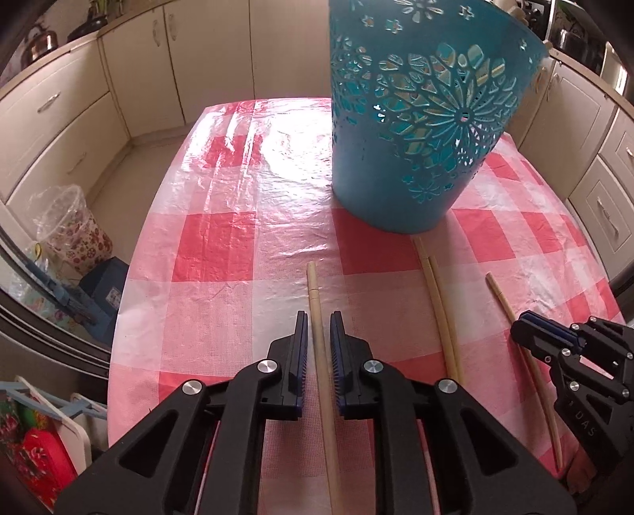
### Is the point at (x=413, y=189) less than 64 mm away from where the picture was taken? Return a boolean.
false

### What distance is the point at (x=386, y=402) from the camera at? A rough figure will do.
around 61 mm

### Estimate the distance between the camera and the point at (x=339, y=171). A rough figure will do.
around 163 mm

